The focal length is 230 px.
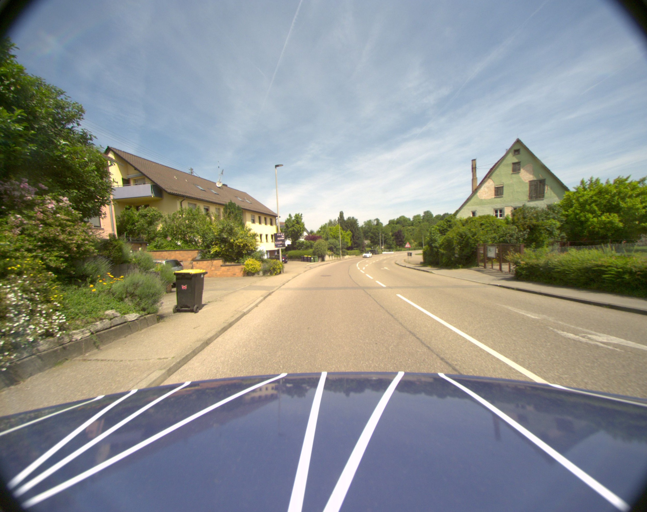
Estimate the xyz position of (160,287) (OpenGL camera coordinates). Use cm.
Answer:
(-353, -63, -490)

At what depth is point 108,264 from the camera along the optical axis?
654 centimetres

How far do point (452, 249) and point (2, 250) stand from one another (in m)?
22.9

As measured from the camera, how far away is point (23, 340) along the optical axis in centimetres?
282

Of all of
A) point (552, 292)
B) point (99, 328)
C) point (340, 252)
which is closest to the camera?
point (99, 328)

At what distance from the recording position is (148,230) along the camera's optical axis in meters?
18.2

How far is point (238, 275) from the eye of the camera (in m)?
16.2

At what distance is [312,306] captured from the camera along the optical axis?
7391mm

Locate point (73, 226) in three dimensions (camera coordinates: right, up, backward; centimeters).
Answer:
(-517, 65, -467)

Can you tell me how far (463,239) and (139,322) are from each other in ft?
64.6

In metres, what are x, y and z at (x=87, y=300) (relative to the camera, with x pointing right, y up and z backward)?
(-4.51, -0.80, -4.33)

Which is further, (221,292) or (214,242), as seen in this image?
(214,242)

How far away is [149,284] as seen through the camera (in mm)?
4832

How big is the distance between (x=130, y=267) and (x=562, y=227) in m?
27.6

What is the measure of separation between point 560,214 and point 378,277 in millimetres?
13835

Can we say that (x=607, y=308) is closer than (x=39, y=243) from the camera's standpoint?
No

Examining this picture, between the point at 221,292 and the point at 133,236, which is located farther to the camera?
the point at 133,236

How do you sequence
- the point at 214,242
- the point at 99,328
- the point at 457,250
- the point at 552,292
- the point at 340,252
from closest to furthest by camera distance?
the point at 99,328
the point at 552,292
the point at 214,242
the point at 457,250
the point at 340,252

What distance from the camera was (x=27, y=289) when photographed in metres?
3.28

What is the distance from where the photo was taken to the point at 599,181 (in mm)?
17557

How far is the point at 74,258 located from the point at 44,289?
3.40 ft

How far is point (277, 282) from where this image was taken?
13349 mm

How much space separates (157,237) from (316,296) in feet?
53.0
